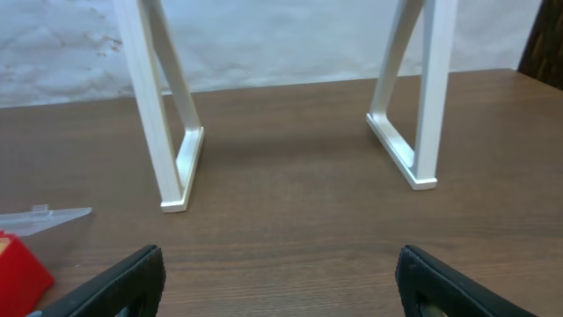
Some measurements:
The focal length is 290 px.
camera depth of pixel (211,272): 26 centimeters
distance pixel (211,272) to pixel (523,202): 33 centimeters
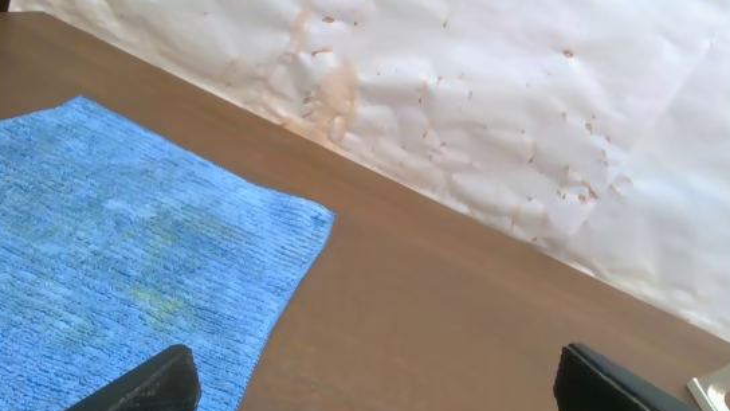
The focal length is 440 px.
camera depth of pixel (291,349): 31 centimeters
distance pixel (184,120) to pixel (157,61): 16 centimeters
